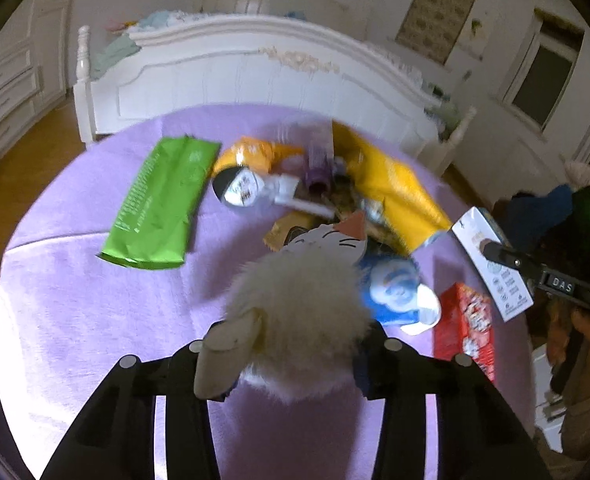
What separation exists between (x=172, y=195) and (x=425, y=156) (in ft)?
4.360

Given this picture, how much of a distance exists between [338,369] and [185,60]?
3.194 ft

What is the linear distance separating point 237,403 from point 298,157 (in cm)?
20.7

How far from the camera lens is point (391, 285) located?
136 mm

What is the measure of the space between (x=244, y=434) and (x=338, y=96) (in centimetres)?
102.1

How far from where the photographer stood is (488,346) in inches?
5.09

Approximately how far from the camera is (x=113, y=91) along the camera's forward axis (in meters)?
0.622

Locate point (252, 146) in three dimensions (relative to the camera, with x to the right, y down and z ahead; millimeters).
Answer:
(-37, -82, 198)

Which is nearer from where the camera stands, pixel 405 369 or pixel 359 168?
pixel 405 369

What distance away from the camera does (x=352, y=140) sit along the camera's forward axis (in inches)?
7.50

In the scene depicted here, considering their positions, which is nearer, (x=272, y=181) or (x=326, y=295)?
(x=326, y=295)

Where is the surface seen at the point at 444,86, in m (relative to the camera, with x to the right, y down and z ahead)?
(1.525, -1.569, 1.738)

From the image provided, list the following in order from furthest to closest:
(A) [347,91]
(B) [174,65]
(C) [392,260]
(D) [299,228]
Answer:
(A) [347,91], (B) [174,65], (D) [299,228], (C) [392,260]

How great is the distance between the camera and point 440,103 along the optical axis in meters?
0.857

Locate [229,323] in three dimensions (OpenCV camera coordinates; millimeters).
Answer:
(-25, 32, 87)

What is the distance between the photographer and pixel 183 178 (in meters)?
0.181

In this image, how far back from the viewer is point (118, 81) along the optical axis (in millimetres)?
599

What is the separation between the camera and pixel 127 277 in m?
0.120

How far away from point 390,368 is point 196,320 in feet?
0.330

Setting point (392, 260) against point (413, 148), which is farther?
point (413, 148)

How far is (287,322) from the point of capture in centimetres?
9.1

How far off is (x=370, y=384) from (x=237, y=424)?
75 millimetres

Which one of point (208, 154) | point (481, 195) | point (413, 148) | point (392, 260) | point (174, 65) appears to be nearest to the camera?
point (392, 260)
